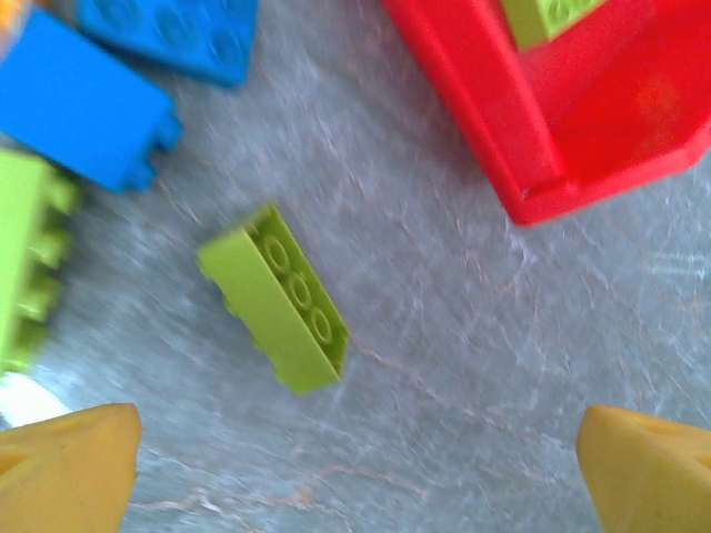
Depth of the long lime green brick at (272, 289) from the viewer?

14.2 cm

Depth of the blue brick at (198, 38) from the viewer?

13.5 cm

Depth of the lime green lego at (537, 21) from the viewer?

19.2 cm

